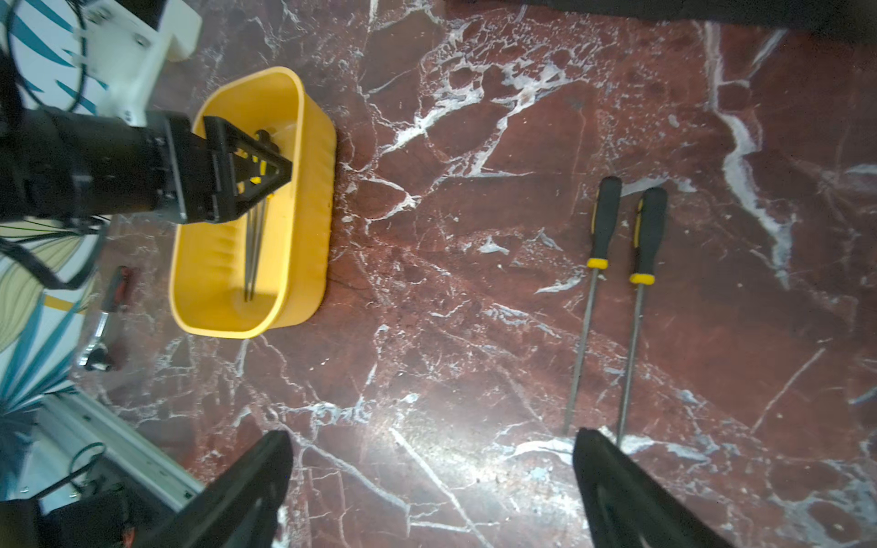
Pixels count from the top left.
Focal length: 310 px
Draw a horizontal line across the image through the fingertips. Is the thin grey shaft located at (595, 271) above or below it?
above
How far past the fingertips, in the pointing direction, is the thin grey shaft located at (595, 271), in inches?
5.4
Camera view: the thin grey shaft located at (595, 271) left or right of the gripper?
right
